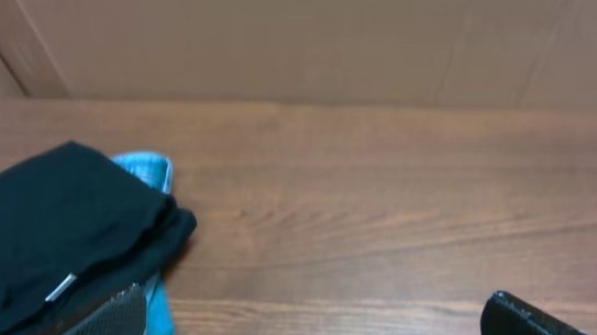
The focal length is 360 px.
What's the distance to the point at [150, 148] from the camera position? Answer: 21.8 inches.
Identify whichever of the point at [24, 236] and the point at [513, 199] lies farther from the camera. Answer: The point at [513, 199].
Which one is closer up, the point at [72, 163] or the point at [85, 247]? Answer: The point at [85, 247].
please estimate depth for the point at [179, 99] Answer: 25.9 inches.
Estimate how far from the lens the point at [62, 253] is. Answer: 13.4 inches.
